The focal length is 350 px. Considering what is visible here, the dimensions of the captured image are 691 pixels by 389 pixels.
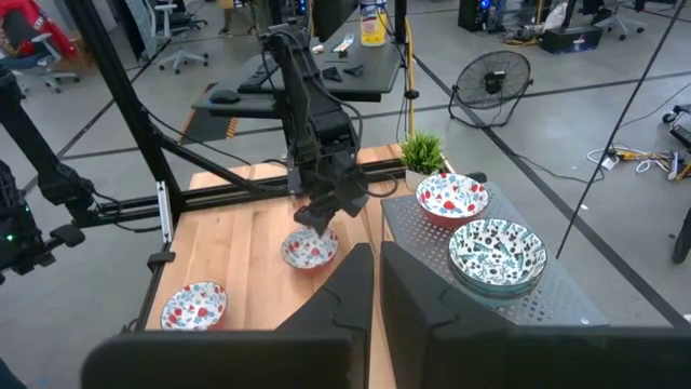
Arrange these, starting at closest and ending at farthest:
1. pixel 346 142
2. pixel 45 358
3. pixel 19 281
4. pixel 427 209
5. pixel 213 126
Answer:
pixel 427 209 → pixel 346 142 → pixel 45 358 → pixel 19 281 → pixel 213 126

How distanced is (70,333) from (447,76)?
11.932 ft

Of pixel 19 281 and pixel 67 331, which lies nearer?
pixel 67 331

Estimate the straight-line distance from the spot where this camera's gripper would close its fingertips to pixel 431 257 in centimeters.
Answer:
47.9

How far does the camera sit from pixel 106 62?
27.41 inches

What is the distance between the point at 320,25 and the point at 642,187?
2.26 m

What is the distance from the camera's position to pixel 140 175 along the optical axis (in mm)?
2608

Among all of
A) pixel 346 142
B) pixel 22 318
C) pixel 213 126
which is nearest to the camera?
pixel 346 142

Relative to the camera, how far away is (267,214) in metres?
0.91

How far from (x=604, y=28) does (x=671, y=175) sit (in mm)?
2603

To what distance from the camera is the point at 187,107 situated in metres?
3.52

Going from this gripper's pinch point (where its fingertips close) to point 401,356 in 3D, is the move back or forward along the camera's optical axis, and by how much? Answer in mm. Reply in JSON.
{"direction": "back", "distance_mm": 29}

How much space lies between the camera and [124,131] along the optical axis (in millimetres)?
3188

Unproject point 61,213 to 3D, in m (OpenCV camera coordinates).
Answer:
(-1.898, 0.112, 2.337)

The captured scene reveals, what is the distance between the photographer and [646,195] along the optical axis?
82.25 inches

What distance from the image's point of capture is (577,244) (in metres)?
1.84

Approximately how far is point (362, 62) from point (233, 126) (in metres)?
2.14

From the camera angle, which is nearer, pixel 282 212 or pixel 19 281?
pixel 282 212

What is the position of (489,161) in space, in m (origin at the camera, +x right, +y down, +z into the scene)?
(1.040, -0.249, 2.475)

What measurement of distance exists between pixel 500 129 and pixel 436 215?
2554mm

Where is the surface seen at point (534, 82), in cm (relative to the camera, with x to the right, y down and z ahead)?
(187.9, -111.5, 339.9)

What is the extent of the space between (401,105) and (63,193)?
9.217ft

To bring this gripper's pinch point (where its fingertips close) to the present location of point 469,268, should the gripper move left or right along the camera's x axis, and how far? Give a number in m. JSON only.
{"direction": "right", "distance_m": 0.164}

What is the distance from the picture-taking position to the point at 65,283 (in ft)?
6.23

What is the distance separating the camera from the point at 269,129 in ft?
10.17

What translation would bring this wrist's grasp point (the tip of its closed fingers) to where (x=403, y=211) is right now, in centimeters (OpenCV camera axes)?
(10.2, 0.8, 54.3)

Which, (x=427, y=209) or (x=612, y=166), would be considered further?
(x=612, y=166)
